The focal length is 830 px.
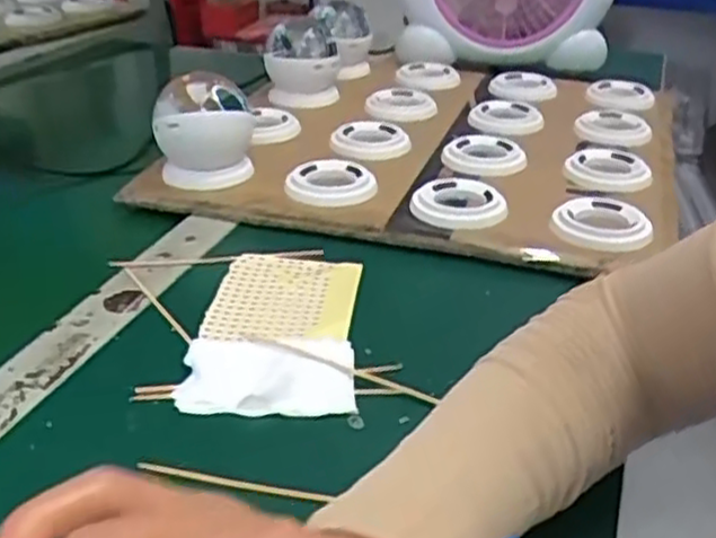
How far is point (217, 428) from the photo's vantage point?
430 millimetres

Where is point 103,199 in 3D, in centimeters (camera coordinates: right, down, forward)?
(-25.0, -6.9, 81.4)

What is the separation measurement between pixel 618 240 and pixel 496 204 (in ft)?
0.313

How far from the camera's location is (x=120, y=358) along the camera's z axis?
478mm

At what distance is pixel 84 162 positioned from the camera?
152.0 centimetres

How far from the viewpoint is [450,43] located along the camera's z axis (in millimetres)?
1039

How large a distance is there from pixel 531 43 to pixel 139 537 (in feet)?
3.213

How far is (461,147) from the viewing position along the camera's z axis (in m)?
0.742

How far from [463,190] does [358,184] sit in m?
0.086

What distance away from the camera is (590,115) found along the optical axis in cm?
83.0

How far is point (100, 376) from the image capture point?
1.515 ft

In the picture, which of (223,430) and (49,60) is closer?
(223,430)

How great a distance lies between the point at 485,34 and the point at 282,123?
37.5 centimetres

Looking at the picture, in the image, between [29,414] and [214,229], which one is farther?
[214,229]

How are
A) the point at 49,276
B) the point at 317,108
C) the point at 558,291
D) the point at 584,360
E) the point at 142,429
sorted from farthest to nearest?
the point at 49,276
the point at 317,108
the point at 558,291
the point at 142,429
the point at 584,360

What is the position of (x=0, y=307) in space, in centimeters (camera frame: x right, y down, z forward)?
(-46.0, 4.9, 107.3)

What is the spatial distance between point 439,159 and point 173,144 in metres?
0.234

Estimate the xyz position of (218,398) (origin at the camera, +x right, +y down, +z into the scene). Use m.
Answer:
(-0.075, 0.069, 0.442)

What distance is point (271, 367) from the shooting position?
0.459 m

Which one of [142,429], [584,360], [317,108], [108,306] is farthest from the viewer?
[317,108]

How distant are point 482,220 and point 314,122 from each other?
276 millimetres

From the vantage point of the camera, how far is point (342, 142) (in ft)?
2.493

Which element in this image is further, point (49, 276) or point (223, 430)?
point (49, 276)
